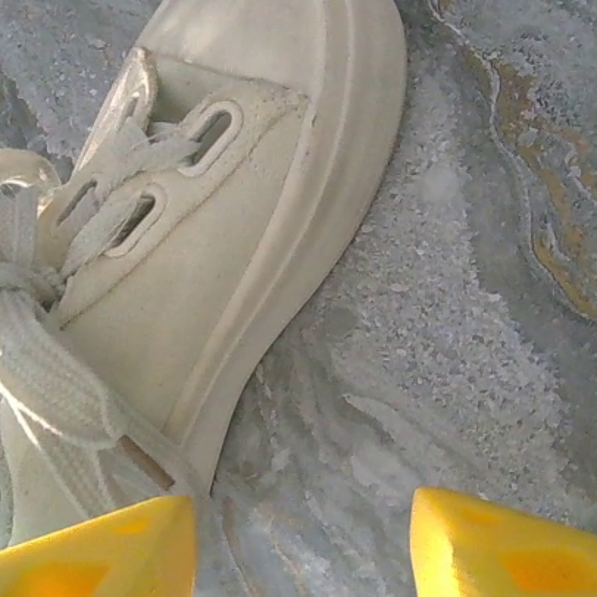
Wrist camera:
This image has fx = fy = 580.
Before grasping the sole at x=310, y=230, what lateral and vertical alignment move is needed?
Right by 0.004 metres, then up by 0.019 metres.
Along the direction of approach, how far does the sole at x=310, y=230 lie ahead of the tips?
Around 0.093 metres.
